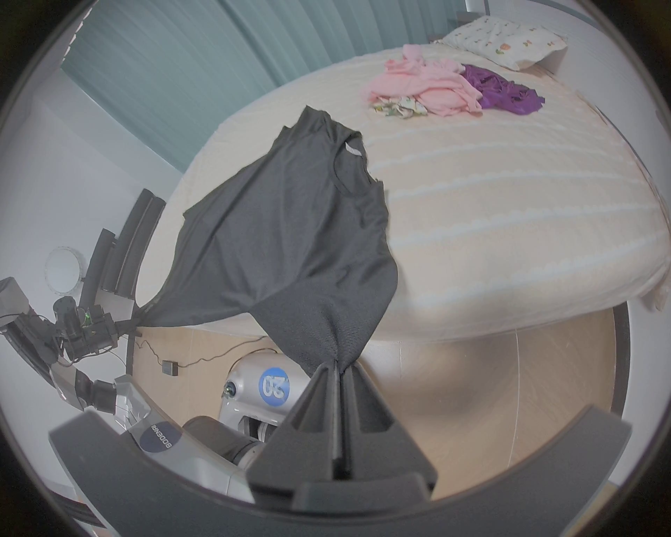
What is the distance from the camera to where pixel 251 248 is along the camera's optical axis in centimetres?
31.3

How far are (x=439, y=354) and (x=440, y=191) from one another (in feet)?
1.592

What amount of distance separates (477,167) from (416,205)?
0.429 ft

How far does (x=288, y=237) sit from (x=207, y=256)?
236mm

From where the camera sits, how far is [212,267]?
0.340 m

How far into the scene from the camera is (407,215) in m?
0.231

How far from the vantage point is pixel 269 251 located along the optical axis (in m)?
0.288

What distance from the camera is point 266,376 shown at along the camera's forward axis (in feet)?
1.311

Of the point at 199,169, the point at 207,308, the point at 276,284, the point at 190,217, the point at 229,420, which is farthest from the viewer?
the point at 199,169

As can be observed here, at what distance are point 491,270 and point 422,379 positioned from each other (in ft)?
1.511

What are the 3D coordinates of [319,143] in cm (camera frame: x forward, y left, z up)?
(36.4, 3.6, 28.5)

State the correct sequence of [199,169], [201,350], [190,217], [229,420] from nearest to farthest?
[229,420]
[190,217]
[199,169]
[201,350]

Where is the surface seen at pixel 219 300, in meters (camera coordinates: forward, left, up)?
(0.288, 0.207, -0.058)

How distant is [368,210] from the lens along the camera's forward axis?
0.247m

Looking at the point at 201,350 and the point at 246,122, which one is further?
the point at 201,350

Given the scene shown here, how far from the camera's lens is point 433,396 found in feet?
1.439

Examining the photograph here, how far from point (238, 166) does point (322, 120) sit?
309mm

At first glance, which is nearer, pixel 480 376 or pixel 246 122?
pixel 480 376

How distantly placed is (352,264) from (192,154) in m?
2.648

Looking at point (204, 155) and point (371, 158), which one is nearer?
point (371, 158)

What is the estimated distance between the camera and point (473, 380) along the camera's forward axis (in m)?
0.412

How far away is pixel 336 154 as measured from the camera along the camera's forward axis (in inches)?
12.62

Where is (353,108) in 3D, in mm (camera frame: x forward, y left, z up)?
(384, -50, 425)
